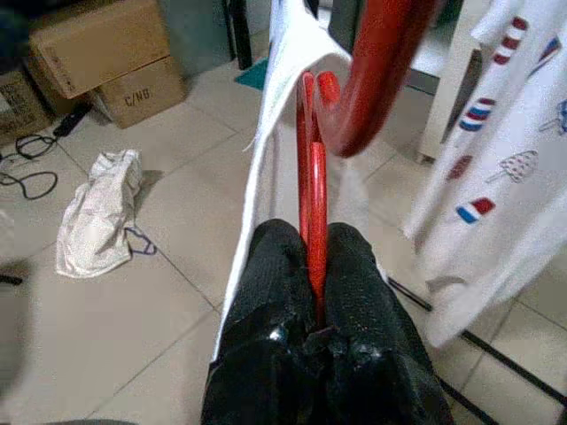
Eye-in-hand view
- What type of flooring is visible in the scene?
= Light-coloured tiles
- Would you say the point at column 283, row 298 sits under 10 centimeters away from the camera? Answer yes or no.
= Yes
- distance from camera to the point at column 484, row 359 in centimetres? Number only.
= 79.3
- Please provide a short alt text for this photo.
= A black gripper holds a red hooked object beside hanging white fabric, with a cloth and cardboard boxes on the floor behind.
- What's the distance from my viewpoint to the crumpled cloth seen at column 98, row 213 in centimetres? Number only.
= 104.2
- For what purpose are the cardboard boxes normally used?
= Storing or shipping goods
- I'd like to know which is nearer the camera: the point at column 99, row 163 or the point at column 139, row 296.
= point at column 139, row 296
